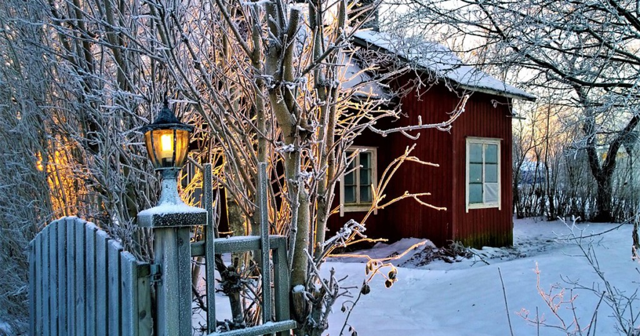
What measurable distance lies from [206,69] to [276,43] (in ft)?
3.95

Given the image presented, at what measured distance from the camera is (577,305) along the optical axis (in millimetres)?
5168

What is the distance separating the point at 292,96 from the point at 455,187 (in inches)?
335

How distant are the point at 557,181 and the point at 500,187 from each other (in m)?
6.24

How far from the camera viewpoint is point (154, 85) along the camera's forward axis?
11.0 ft

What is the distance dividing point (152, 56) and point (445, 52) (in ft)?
17.8

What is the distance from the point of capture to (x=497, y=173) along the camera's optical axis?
1150 cm

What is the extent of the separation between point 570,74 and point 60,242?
6.15 metres

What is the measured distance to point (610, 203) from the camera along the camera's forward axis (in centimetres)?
1498

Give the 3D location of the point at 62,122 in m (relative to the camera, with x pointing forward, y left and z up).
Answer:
(4.37, 2.36, 0.42)

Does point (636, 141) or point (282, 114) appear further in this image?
point (636, 141)

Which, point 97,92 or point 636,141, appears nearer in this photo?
point 97,92

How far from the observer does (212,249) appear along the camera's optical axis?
2152 mm

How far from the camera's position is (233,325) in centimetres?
246

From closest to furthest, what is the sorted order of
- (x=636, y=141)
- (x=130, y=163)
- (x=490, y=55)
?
(x=130, y=163)
(x=490, y=55)
(x=636, y=141)

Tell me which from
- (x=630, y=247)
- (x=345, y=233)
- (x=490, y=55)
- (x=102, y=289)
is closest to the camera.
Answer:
(x=102, y=289)

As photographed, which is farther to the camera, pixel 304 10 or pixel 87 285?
pixel 304 10

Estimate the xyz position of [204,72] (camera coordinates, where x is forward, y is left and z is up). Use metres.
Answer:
(2.62, 0.63, 0.53)

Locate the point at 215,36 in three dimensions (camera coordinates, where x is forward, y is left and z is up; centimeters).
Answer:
(335, 74, 92)

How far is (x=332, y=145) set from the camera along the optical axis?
9.50 feet

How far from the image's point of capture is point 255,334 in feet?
7.43

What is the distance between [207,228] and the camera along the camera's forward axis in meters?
2.16

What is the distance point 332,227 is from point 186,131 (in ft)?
27.0
